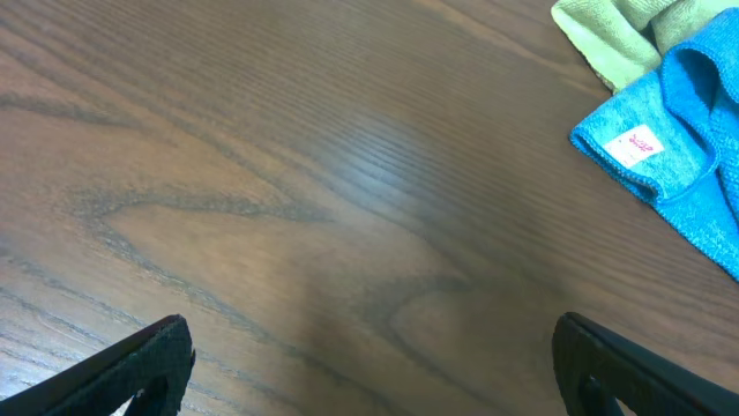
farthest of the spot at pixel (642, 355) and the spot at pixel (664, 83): The spot at pixel (664, 83)
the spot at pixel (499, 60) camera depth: 27.1 cm
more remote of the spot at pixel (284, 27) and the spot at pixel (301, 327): The spot at pixel (284, 27)
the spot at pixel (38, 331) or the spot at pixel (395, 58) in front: The spot at pixel (38, 331)
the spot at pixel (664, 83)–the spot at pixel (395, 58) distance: 19.4 cm
